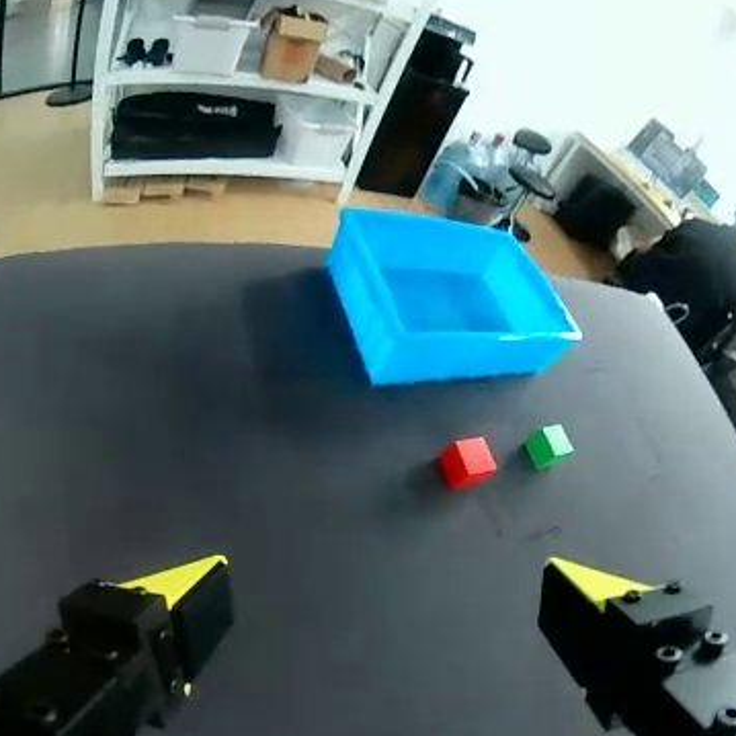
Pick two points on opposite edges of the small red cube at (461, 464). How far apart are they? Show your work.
Real span: about 4.3 cm
Endpoints: (442, 473), (491, 452)
Apparent span = sqrt((491 - 442)^2 + (473 - 452)^2) = 53 px
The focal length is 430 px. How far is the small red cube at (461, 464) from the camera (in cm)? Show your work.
Depth = focal length * real span / apparent span = 430 * 4.3 / 53 = 34.9 cm
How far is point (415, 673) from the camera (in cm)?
25.0
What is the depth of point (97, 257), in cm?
33.2
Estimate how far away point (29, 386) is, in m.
0.247
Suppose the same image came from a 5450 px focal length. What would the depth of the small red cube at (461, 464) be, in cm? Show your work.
Depth = focal length * real span / apparent span = 5450 * 4.3 / 53 = 442.2 cm
